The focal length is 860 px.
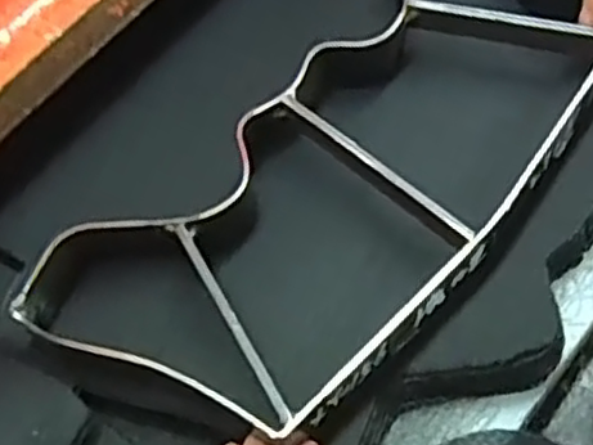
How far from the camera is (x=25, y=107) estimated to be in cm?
38.0

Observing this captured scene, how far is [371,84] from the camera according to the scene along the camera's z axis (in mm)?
425

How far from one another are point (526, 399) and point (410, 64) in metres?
0.173

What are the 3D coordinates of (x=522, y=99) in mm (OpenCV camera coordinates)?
(109, -59, 412)

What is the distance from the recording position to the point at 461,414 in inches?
14.40

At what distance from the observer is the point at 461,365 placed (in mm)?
347

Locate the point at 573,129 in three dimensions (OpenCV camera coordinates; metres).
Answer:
(0.128, -0.043, 0.392)

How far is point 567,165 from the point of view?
385mm

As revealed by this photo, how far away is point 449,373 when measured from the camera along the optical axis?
13.76 inches

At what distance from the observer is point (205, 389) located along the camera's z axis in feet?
1.057

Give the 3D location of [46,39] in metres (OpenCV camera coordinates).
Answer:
(-0.105, -0.077, 0.376)

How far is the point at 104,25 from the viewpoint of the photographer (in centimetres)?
39.5

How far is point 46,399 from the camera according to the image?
1.130 feet
